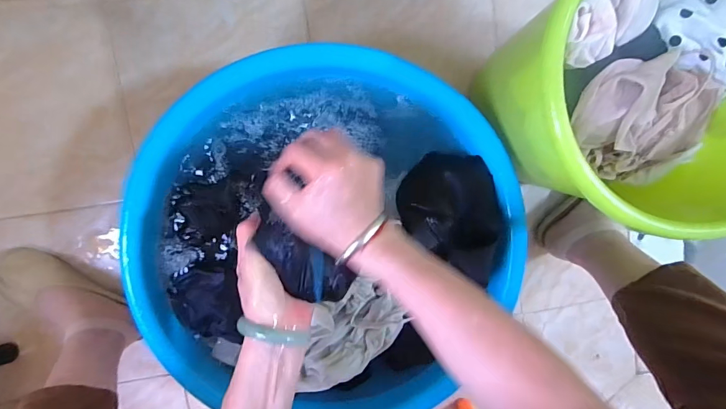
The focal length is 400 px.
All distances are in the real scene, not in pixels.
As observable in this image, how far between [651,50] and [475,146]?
7.96 inches

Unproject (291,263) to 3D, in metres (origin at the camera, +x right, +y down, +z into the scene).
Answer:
(-0.064, 0.053, 0.356)

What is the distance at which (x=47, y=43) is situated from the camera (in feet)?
1.850

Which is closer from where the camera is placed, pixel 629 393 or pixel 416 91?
pixel 416 91

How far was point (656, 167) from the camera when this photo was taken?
52.5cm

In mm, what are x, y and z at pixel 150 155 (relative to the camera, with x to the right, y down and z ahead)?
(-252, -58, 469)

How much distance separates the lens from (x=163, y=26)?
60.1cm

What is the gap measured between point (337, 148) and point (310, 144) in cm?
2.5

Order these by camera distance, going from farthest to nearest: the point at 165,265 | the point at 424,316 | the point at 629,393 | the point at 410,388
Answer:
the point at 629,393 → the point at 410,388 → the point at 165,265 → the point at 424,316

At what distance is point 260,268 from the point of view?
352 millimetres

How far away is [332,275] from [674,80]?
45.8cm

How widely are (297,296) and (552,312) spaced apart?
1.870 feet

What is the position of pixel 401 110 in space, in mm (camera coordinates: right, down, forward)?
(49, -120, 523)

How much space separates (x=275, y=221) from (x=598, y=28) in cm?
35.0

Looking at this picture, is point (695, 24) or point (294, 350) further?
point (695, 24)

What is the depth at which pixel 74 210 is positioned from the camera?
0.637 metres

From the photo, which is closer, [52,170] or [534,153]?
[534,153]

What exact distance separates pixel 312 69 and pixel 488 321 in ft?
1.183

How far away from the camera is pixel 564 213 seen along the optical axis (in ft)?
2.203

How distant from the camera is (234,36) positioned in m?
0.623

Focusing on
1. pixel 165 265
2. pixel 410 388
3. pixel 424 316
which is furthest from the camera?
pixel 410 388

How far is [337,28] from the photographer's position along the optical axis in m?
0.622

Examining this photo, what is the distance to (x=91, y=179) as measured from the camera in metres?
0.632
